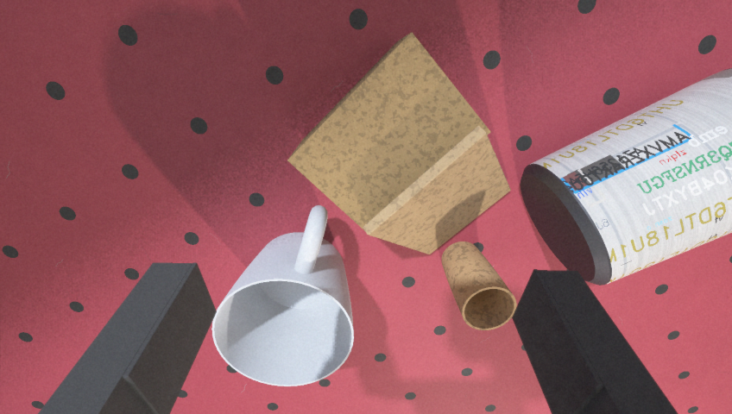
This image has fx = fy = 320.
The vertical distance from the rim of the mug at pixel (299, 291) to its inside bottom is 2.3 inches.
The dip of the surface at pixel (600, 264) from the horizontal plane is 46 deg.
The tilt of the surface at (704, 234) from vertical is 72 deg.
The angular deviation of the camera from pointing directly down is 23 deg.
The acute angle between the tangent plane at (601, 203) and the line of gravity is 52 deg.
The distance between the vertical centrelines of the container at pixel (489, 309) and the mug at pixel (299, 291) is 4.5 inches.
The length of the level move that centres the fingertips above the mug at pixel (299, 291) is 3.4 inches.
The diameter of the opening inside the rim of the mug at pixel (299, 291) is 2.9 inches.
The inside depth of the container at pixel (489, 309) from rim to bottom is 2.0 inches.
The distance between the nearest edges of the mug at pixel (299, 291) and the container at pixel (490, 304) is 2.4 inches.
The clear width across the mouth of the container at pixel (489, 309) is 1.1 inches.
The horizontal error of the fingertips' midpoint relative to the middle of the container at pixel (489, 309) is 3.9 inches.
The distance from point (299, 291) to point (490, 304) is 5.1 inches.
